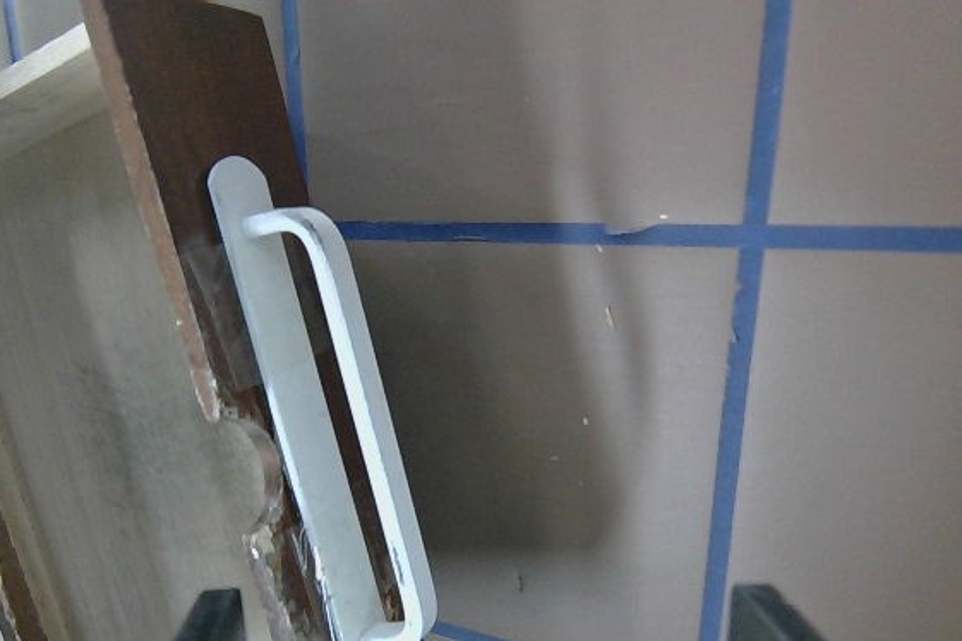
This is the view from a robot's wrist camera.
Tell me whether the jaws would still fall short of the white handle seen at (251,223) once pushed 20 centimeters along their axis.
No
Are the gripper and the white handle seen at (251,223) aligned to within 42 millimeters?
No
